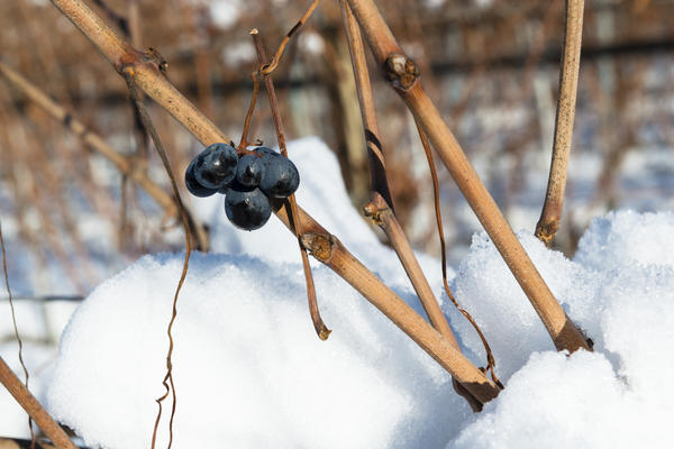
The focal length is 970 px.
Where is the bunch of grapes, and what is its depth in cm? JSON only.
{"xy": [243, 181], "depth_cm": 31.3}
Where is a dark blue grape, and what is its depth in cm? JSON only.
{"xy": [278, 174], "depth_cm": 31.3}
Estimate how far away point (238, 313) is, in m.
0.405
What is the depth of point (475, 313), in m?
0.390
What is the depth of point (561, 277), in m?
0.393
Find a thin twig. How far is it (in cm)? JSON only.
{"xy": [291, 198], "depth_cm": 32.4}
